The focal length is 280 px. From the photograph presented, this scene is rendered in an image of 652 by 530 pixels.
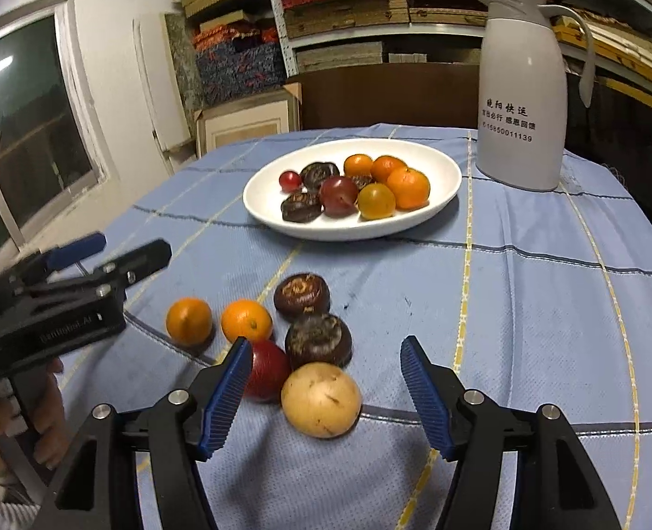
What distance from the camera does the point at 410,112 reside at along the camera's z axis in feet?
3.199

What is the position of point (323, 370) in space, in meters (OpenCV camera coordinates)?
(-0.002, 0.055, 0.140)

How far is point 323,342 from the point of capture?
0.164 m

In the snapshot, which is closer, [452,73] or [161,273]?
[161,273]

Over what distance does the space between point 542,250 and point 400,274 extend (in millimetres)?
149

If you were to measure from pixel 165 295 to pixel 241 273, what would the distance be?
0.283ft

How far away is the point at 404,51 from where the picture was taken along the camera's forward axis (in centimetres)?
89.9

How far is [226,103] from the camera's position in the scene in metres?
1.208

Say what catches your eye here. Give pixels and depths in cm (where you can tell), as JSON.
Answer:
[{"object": "red fruit", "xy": [266, 370], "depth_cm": 14.6}, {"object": "window", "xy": [26, 130]}, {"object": "white plate", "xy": [261, 213]}, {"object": "tan fruit", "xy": [321, 400], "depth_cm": 12.7}, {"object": "white thermos jug", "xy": [526, 89], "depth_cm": 22.8}]

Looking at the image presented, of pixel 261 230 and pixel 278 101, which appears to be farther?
pixel 278 101

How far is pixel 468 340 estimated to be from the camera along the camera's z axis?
6.56 inches

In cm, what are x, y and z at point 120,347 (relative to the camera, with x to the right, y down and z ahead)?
(-19.3, 7.6, 20.8)

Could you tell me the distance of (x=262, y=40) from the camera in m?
1.129

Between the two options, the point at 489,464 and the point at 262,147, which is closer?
the point at 489,464

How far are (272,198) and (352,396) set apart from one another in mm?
274

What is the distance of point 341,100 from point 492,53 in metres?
0.922

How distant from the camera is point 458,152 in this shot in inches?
16.28

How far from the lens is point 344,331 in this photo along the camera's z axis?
16.9 centimetres
